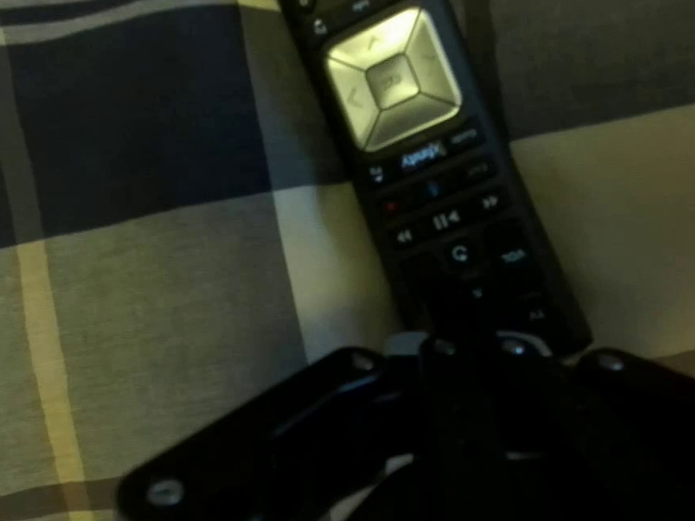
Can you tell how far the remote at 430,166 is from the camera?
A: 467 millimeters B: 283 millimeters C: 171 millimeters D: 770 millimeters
C
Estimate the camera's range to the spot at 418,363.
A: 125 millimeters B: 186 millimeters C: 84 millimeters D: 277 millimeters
A
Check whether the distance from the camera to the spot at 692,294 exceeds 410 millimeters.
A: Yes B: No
B
